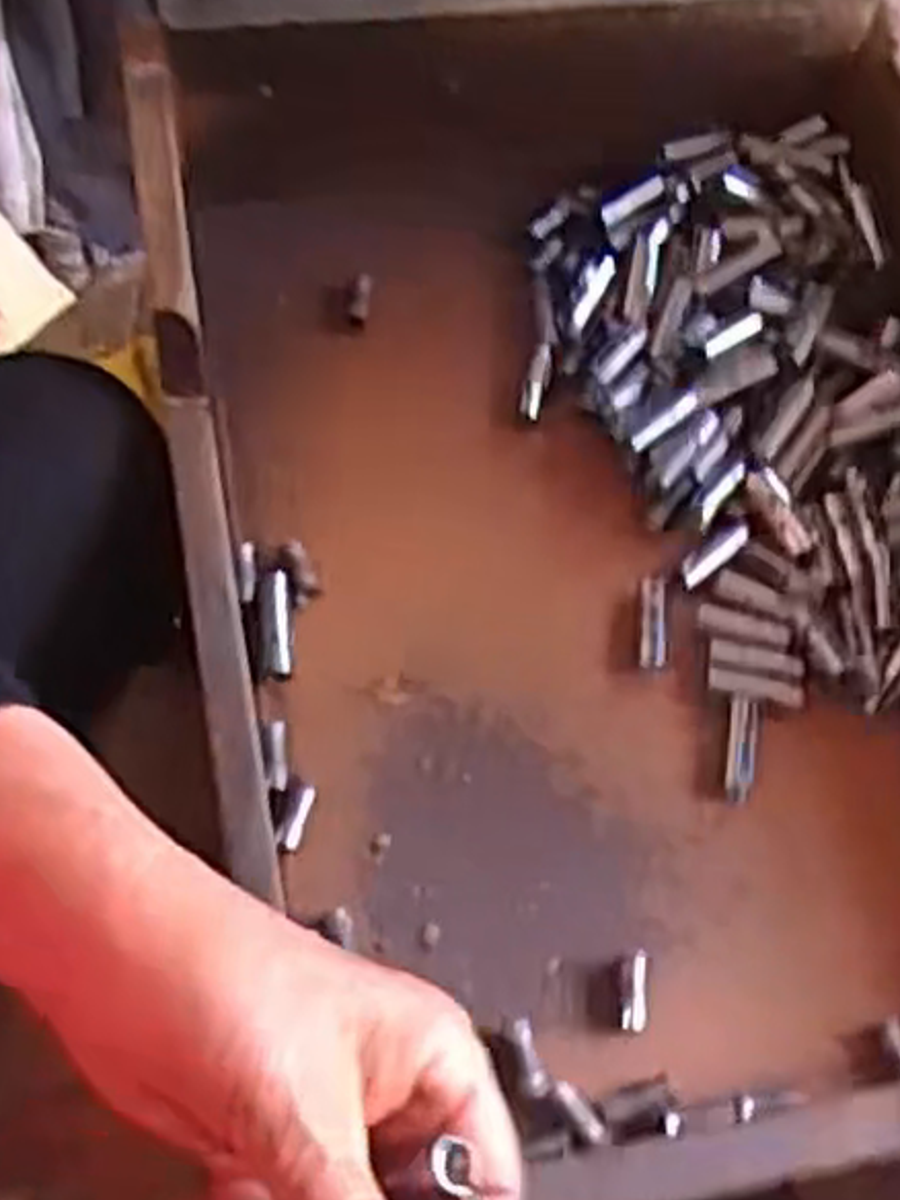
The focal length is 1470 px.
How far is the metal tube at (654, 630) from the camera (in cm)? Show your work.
Edge pixels: (653, 577), (653, 673)
Real size ≈ 3.8 cm
Apparent size = 673 - 577 = 96 px
Depth = focal length × real size / apparent size = 1470 × 3.8 / 96 = 58.2 cm
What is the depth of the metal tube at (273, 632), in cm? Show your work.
Edge pixels: (275, 568), (278, 682)
Real size ≈ 4.4 cm
Apparent size = √((278 - 275)² + (682 - 568)²) = 114 px
Depth = focal length × real size / apparent size = 1470 × 4.4 / 114 = 56.7 cm
